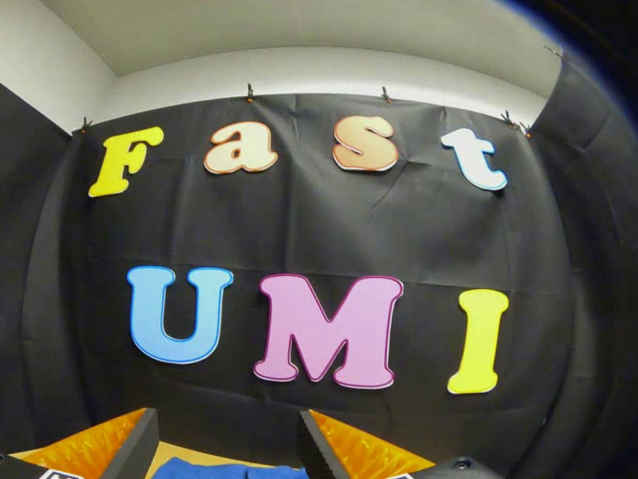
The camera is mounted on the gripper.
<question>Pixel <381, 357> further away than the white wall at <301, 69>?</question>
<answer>No.</answer>
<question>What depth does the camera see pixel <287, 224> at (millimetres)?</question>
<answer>About 808 millimetres.</answer>
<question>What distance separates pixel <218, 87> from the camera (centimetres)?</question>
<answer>About 123.5 centimetres.</answer>
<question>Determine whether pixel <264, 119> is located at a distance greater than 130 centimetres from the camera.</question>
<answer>No.</answer>
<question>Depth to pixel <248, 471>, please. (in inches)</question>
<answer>About 20.7 inches.</answer>
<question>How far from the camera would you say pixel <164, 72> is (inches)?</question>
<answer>About 53.5 inches.</answer>
